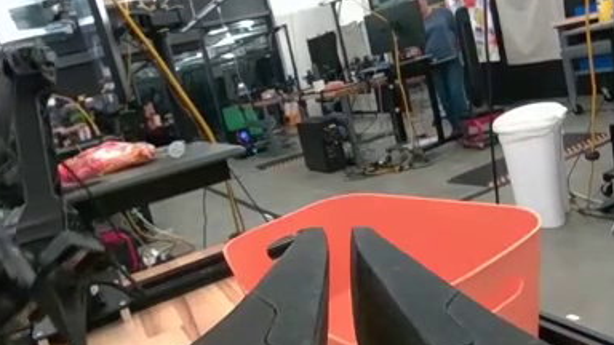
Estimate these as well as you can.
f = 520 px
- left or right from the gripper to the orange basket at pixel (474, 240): Right.
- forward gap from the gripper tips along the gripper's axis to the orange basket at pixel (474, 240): 314 millimeters.
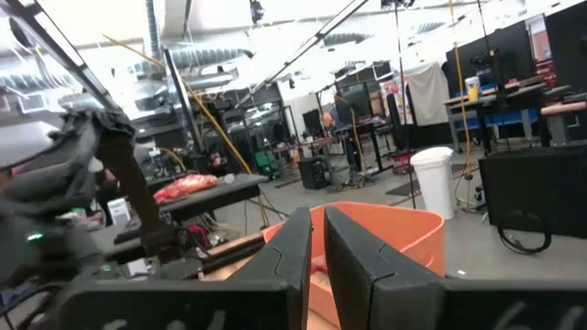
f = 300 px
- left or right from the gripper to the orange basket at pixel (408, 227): Right.
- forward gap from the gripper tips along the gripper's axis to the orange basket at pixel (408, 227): 293 millimeters.
